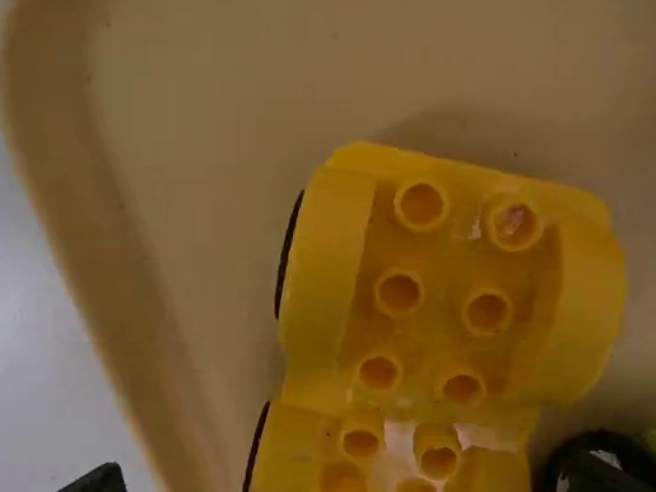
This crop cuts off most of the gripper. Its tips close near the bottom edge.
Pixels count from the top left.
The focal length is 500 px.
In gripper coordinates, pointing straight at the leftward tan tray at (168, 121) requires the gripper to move up.
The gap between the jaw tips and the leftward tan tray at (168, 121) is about 0.084 m.
